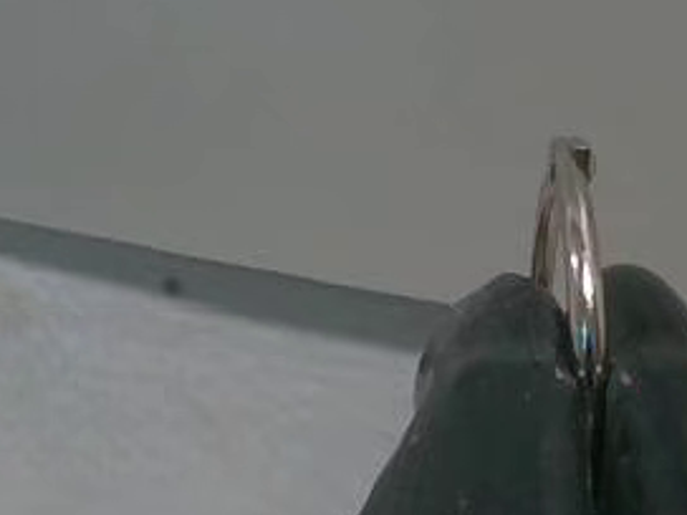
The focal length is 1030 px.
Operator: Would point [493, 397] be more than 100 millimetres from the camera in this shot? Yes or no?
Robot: No
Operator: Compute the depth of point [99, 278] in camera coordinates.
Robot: 191 millimetres
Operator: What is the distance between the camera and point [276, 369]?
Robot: 176 millimetres
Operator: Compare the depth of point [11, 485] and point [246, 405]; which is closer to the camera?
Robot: Point [246, 405]
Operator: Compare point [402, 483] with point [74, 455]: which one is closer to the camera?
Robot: Point [402, 483]
